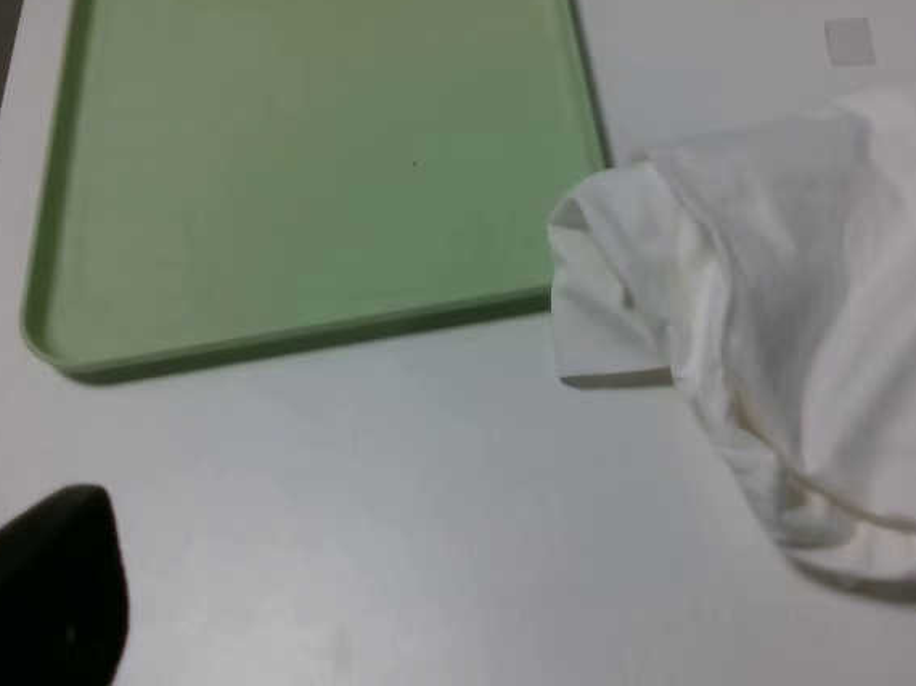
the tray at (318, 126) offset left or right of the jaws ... Left: 7.1 centimetres.
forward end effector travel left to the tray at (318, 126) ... 30.2 centimetres.
